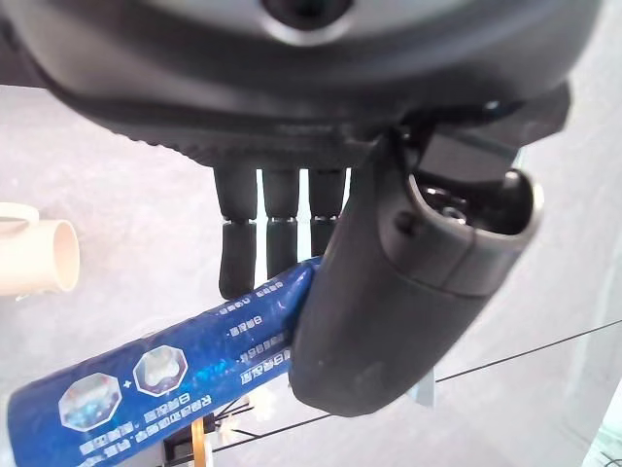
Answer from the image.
i need the depth for point (486, 353)
Answer in inches. -> 26.2 inches
i need the depth for point (336, 170)
Answer in inches. -> 4.9 inches
i need the depth for point (458, 450)
Answer in inches. -> 28.5 inches
i need the depth for point (536, 293)
Answer in inches. -> 27.0 inches
i need the depth for point (125, 434)
Answer in inches. -> 2.9 inches
i need the depth for point (173, 312)
Answer in inches. -> 15.8 inches
